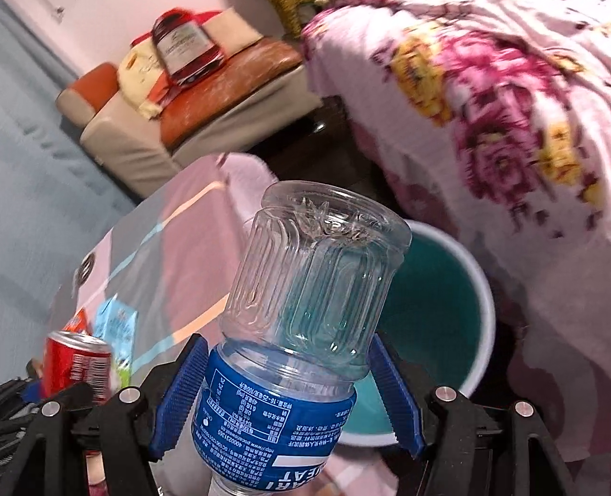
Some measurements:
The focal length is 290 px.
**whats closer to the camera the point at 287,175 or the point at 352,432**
The point at 352,432

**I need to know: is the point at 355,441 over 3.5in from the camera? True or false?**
True

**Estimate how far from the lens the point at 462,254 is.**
Approx. 10.2in

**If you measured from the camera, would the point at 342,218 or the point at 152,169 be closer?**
The point at 342,218

